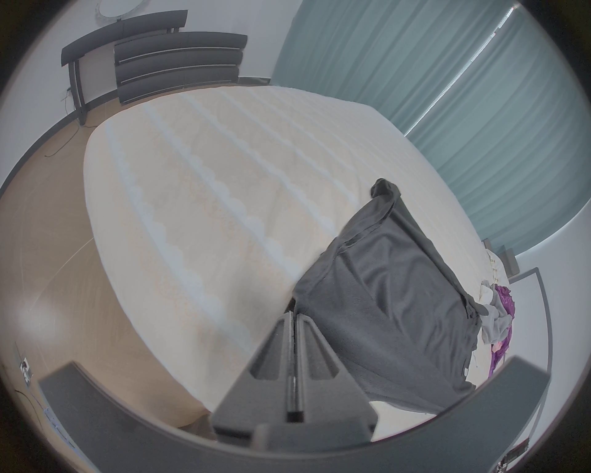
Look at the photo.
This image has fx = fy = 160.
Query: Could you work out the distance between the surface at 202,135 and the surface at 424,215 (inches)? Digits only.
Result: 20.7
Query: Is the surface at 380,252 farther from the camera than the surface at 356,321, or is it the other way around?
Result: surface at 380,252
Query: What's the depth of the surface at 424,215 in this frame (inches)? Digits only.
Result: 14.1
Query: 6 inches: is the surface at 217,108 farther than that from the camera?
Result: Yes
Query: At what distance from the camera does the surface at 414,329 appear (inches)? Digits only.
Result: 6.9
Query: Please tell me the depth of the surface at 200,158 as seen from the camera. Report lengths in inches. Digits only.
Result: 6.7
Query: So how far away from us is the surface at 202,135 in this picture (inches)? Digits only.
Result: 7.4
